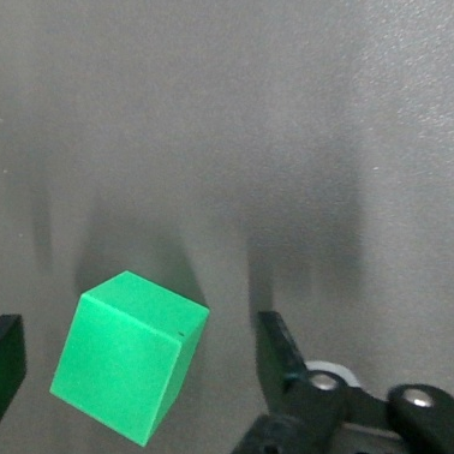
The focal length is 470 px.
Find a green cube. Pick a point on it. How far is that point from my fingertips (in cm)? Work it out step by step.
Where the fingertips would meet: pixel (141, 349), depth: about 16.4 cm
Green cube: pixel (129, 370), depth: about 13.6 cm
Forward = object depth - fingertip depth = 13.6 - 16.4 = -2.8 cm
Right of the fingertips: about -0.2 cm
Down from the fingertips: about -0.5 cm
Total distance = sqrt(forward^2 + right^2 + down^2) = sqrt((-2.8)^2 + (-0.2)^2 + (-0.5)^2) = 2.9 cm
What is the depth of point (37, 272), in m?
0.188
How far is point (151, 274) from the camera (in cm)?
17.2
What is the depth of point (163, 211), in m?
0.171
